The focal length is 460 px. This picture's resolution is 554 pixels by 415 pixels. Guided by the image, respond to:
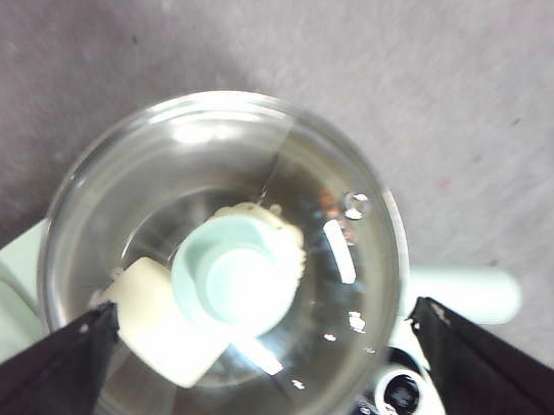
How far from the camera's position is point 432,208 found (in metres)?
0.383

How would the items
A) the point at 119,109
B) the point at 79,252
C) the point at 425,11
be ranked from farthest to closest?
1. the point at 425,11
2. the point at 119,109
3. the point at 79,252

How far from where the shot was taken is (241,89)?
366mm

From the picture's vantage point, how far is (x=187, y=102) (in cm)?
20.5

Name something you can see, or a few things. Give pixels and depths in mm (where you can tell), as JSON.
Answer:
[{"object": "roll", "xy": [153, 321], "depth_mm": 209}, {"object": "ridged bun", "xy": [276, 217]}, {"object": "knob", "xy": [240, 274], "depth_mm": 162}]

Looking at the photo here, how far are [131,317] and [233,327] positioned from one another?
0.219 feet

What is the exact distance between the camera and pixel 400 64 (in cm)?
39.2

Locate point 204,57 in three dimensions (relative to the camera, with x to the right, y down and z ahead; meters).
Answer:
(-0.057, -0.118, 0.362)

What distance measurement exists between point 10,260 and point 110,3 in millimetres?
207

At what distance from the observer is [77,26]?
1.136 ft

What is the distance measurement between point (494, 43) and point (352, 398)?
0.343m

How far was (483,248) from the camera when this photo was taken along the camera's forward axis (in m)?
0.387

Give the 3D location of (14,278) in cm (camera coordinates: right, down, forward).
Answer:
(-15.0, 4.1, 26.5)

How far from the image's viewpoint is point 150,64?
13.92 inches

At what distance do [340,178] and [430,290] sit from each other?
8.5 cm

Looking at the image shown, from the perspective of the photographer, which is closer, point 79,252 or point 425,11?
point 79,252

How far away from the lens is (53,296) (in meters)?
0.192

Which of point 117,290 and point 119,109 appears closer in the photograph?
point 117,290
